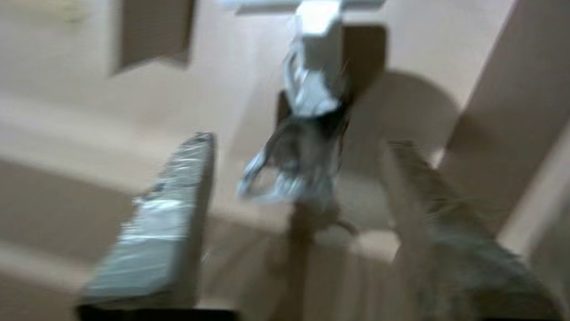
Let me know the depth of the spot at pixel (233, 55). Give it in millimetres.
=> ~298 millimetres
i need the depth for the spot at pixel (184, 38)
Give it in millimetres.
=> ~296 millimetres
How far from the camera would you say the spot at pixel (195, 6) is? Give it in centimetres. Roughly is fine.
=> ~29 centimetres
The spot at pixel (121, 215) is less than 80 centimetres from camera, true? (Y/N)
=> Y
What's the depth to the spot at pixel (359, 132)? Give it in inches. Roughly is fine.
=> ~12 inches
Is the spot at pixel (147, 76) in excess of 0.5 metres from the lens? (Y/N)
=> N
